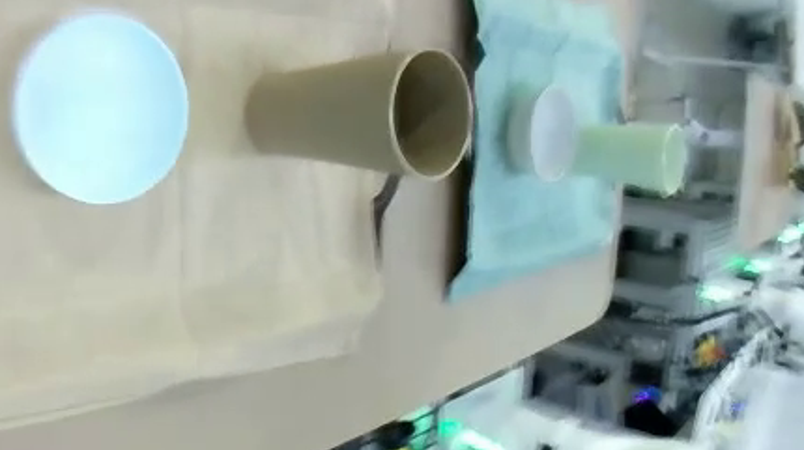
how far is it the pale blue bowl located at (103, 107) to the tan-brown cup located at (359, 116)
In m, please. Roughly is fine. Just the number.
0.16
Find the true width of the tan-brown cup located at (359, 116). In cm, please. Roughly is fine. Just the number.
7
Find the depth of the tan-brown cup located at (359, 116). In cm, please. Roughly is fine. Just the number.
41
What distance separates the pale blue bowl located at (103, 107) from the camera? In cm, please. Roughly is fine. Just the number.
39
